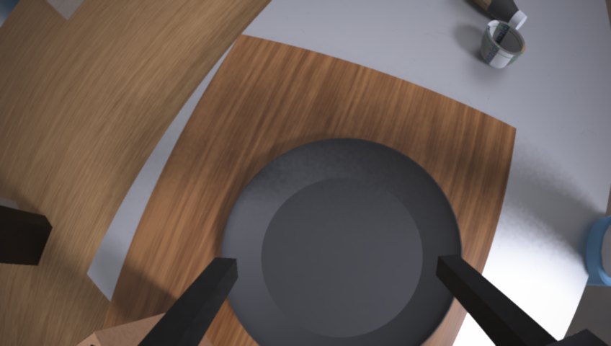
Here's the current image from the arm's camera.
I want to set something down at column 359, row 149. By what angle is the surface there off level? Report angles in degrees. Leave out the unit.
34
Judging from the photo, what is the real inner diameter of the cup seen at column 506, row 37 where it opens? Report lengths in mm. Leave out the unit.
48
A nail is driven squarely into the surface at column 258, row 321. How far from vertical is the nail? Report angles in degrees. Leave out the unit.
30
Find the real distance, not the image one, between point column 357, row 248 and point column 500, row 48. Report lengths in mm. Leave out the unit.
280
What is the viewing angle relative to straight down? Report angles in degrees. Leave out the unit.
16
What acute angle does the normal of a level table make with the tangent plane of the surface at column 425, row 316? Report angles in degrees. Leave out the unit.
61
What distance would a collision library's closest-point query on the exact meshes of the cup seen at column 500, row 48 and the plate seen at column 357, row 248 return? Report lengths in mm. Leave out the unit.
180
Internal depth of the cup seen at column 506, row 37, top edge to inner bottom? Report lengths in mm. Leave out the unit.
34
